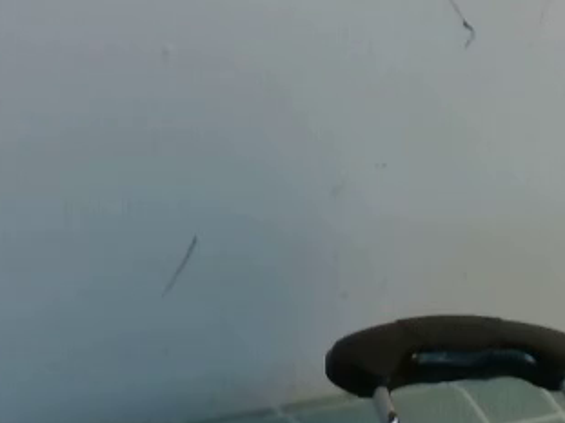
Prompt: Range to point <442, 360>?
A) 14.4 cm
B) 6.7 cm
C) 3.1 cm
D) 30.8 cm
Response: D)

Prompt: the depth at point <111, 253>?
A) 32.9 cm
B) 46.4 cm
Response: B)

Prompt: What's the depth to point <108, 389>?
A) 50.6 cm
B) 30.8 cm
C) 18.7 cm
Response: A)

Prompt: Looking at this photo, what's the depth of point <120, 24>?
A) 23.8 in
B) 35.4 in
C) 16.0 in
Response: C)

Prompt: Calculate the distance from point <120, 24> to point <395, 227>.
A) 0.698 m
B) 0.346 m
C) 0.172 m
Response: C)

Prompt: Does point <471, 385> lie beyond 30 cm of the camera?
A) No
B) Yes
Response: B)

